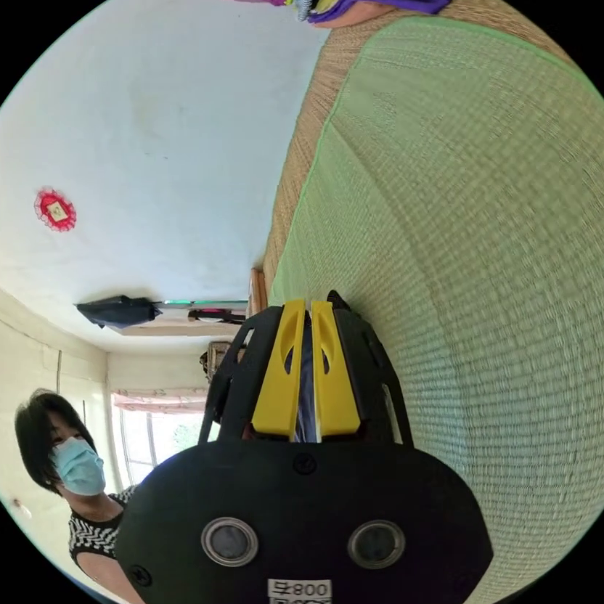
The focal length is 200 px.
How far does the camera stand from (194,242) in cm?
88.1

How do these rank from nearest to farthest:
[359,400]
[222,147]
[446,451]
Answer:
[359,400] < [446,451] < [222,147]

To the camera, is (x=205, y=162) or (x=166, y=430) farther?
(x=166, y=430)

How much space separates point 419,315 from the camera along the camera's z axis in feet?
0.497

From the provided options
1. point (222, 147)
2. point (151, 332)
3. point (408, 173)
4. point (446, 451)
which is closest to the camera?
point (446, 451)

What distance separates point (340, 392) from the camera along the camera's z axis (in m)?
0.069

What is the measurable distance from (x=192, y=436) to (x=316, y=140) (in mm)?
3702

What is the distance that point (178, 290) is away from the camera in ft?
4.075

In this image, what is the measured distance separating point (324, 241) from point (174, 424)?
362.4cm

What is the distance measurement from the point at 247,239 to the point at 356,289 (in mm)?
801

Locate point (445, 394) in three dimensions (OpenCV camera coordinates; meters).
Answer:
(0.108, 0.069, 0.121)

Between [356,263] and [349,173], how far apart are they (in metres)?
0.128

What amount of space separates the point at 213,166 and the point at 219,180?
6.0 centimetres

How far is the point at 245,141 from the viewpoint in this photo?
0.507 m

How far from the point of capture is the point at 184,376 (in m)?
2.735

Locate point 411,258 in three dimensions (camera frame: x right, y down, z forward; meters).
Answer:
(0.094, -0.038, 0.159)

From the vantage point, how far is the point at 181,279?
3.701 feet

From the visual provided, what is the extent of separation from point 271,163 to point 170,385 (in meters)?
3.317

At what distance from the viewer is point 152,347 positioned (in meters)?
2.454

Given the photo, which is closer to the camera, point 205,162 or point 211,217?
point 205,162

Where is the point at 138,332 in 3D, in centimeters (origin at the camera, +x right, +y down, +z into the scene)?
(-197.0, 35.5, 197.8)

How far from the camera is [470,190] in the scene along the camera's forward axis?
0.319 feet

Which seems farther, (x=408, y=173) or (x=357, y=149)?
(x=357, y=149)
